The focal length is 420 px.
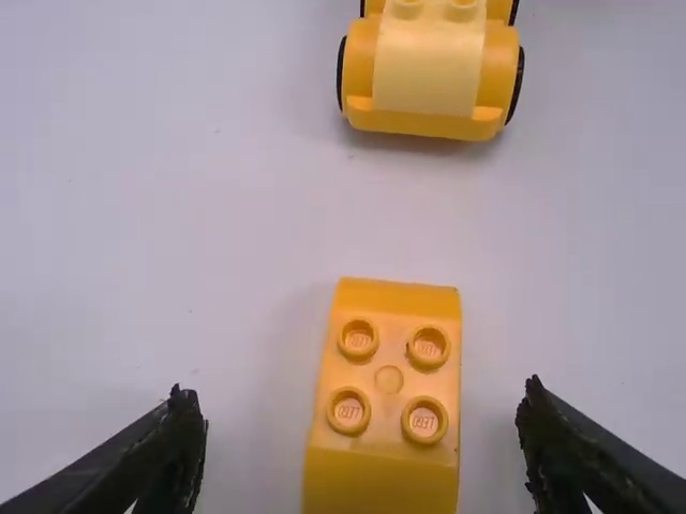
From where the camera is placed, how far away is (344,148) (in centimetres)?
15.4

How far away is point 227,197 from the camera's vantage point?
146 mm

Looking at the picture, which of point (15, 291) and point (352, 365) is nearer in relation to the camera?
point (352, 365)

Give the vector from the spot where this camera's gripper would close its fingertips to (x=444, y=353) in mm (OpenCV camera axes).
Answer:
(19, -14, -4)

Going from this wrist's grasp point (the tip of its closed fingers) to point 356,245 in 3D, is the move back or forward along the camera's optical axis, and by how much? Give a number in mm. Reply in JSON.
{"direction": "forward", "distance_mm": 39}

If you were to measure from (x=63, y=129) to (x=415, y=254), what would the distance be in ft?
0.491

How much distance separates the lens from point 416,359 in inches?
3.55

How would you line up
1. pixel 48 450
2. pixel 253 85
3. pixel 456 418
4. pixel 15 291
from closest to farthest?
pixel 456 418, pixel 48 450, pixel 15 291, pixel 253 85

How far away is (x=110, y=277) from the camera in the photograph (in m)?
0.133

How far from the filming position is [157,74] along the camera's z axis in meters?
0.181

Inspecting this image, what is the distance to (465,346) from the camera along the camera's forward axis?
11.7cm

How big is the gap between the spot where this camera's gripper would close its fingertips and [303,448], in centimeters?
2.1

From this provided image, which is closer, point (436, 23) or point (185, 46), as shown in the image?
point (436, 23)

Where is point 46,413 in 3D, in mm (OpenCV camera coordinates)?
(-83, 42, 113)

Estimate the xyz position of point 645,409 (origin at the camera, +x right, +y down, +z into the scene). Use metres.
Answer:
(0.075, 0.038, 0.107)

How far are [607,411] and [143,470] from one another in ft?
0.352

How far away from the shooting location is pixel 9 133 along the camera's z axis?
0.549 ft

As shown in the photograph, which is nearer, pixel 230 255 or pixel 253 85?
pixel 230 255

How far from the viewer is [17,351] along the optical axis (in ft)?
0.400

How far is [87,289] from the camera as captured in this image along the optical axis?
0.131 meters

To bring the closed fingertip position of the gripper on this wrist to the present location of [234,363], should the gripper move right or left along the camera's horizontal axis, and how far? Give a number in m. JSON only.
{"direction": "left", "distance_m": 0.034}

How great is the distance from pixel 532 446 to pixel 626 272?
67 millimetres

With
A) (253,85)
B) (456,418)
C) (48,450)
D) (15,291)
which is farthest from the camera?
(253,85)

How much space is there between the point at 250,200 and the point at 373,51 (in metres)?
0.063

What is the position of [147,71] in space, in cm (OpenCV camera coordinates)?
(-9.0, -8.4, 18.2)

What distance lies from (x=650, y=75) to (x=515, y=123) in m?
0.063

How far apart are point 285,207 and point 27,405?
0.093m
